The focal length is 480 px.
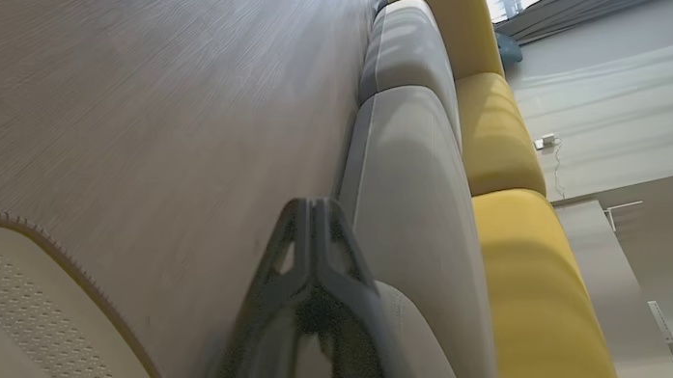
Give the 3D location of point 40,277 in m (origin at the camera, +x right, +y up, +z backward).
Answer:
(-0.248, -0.074, -0.394)

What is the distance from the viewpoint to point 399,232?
44.99 inches

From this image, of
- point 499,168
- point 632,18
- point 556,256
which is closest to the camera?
point 556,256

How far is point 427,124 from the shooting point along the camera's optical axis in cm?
154.6

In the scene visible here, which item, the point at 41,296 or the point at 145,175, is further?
the point at 145,175

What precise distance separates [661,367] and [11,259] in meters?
1.829

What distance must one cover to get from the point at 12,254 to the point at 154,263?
0.329m

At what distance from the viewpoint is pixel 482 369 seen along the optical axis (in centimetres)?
110.0

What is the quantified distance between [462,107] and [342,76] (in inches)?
40.81

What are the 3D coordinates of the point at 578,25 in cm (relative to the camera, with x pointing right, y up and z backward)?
(196.0, 132.6, -378.4)

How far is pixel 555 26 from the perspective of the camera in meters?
3.806

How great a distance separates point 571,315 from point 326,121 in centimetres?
96.1

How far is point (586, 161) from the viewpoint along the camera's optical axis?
245.1 cm

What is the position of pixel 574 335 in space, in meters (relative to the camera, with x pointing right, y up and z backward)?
(0.686, -0.423, -1.412)

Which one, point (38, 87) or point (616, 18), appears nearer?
point (38, 87)

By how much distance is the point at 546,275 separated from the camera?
5.257 ft

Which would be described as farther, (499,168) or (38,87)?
(499,168)

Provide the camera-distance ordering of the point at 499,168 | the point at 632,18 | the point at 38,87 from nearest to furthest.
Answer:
the point at 38,87 → the point at 499,168 → the point at 632,18

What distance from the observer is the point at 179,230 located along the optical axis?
0.766 metres

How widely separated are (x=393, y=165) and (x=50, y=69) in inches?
37.17

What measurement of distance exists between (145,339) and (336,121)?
3.727 feet

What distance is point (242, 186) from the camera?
3.227 ft

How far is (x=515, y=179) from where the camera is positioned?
209.4 centimetres
